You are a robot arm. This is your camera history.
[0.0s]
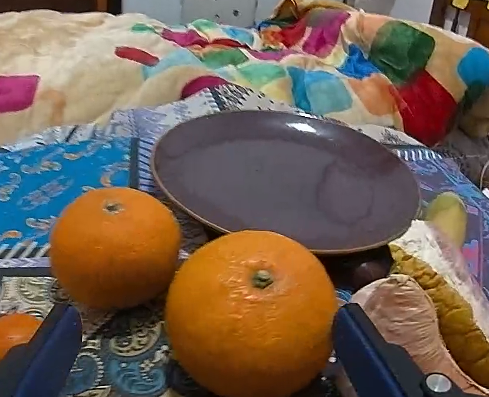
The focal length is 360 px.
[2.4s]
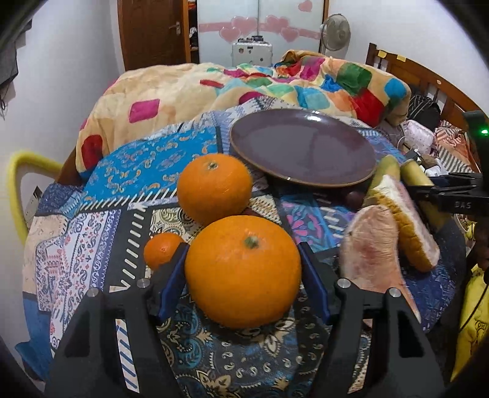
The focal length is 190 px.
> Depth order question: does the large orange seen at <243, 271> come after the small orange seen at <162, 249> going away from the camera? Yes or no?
No.
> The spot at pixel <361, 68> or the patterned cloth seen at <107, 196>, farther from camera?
spot at pixel <361, 68>
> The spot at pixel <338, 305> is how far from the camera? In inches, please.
2.4
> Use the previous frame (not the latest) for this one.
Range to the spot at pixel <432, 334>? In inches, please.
4.4
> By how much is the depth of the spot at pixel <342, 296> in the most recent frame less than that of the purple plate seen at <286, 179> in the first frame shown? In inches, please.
8.0
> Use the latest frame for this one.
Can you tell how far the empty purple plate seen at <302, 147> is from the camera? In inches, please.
9.1
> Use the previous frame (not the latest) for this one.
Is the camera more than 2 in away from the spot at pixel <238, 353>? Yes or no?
Yes.
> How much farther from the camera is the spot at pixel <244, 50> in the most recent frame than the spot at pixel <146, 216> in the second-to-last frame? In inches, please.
43.2
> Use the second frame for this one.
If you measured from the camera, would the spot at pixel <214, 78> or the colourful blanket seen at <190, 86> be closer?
colourful blanket seen at <190, 86>
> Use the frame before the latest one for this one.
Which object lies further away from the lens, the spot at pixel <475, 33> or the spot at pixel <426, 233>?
spot at pixel <475, 33>
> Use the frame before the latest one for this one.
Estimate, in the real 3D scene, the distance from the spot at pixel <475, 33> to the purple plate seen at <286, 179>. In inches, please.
60.4
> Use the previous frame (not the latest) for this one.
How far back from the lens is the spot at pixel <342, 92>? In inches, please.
23.7
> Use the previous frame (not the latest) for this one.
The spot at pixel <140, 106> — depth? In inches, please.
17.4
